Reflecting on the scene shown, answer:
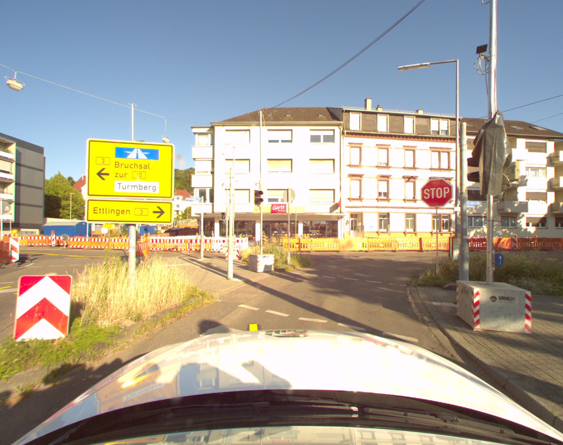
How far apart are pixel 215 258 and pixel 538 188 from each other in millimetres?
35519

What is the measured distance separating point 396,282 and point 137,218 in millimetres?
7150

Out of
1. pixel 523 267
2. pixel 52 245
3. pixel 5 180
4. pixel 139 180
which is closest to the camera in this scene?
pixel 139 180

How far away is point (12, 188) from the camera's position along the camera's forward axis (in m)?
35.4

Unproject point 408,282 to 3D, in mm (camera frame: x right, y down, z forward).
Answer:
(3920, 1840, 7955)

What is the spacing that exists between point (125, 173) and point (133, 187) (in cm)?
33

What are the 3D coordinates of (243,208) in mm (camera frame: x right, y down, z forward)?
(-3722, -1315, 25996)

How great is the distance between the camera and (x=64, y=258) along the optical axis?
14.6m

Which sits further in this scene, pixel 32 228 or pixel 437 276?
pixel 32 228

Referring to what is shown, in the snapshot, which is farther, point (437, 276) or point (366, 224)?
point (366, 224)

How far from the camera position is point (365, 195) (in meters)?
26.2

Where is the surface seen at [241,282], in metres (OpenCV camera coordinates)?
(-1.15, 1.73, 7.48)

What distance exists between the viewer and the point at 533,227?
2834 centimetres

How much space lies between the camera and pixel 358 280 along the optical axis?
8018 mm

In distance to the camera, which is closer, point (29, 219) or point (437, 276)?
point (437, 276)

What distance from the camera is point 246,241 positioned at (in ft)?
75.4

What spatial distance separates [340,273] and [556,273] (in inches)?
227

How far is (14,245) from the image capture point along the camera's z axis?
12052 millimetres

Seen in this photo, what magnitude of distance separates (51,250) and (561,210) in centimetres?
5017

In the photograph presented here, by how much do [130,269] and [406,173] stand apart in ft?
87.6

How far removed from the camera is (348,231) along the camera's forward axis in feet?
84.5

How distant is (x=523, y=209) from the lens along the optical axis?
89.6ft

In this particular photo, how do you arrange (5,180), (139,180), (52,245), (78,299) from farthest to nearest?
1. (5,180)
2. (52,245)
3. (139,180)
4. (78,299)
